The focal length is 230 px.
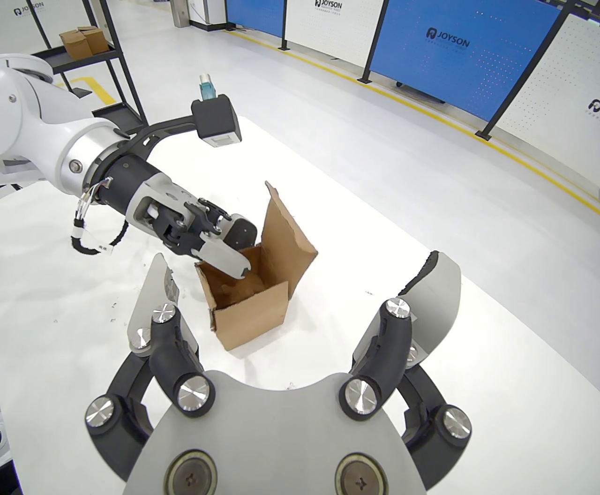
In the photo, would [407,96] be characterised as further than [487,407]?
Yes

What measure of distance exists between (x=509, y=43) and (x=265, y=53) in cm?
238.5

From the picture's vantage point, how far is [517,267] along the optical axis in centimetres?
113.6

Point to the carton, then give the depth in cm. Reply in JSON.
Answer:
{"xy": [247, 314], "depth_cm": 22.1}

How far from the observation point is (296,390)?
60 mm

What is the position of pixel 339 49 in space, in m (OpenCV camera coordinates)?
(0.546, -1.983, 2.255)

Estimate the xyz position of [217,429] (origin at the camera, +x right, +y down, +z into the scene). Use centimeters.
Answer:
(-1.6, 4.4, 5.3)

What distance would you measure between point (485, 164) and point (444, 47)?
1.04 m

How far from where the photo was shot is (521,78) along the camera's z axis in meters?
1.51

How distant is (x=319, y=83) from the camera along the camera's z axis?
223.3 centimetres

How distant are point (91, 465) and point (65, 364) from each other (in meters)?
0.11

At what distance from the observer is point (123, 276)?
320 millimetres

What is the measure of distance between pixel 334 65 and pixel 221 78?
126.0 cm

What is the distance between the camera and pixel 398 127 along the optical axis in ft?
6.02

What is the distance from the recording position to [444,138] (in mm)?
1805

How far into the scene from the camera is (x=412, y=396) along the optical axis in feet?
0.25

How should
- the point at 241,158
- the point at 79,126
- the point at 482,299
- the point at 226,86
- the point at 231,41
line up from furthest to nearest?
1. the point at 231,41
2. the point at 226,86
3. the point at 241,158
4. the point at 482,299
5. the point at 79,126

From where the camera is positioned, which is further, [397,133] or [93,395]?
[397,133]
